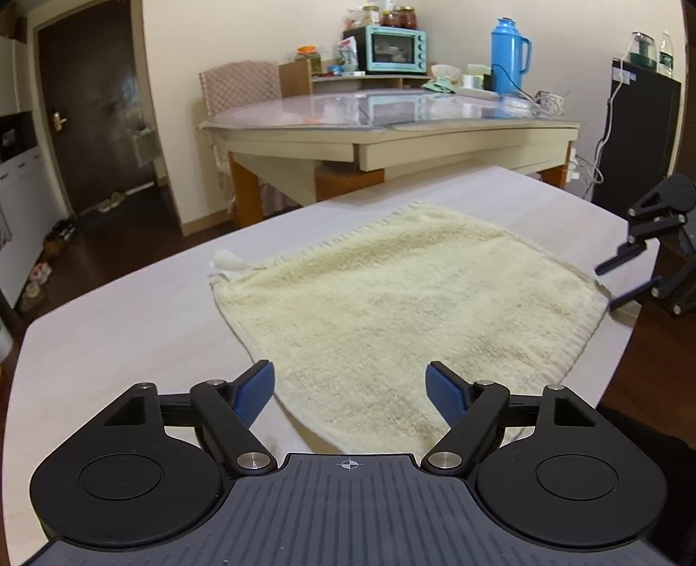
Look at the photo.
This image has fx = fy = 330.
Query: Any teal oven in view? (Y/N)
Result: Y
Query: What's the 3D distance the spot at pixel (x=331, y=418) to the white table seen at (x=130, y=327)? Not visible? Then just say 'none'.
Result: 20.5 centimeters
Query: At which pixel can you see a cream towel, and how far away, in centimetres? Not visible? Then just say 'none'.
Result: (x=404, y=296), 25.9 centimeters
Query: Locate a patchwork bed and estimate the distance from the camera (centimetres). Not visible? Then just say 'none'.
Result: none
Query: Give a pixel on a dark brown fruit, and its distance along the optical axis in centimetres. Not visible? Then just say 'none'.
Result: none
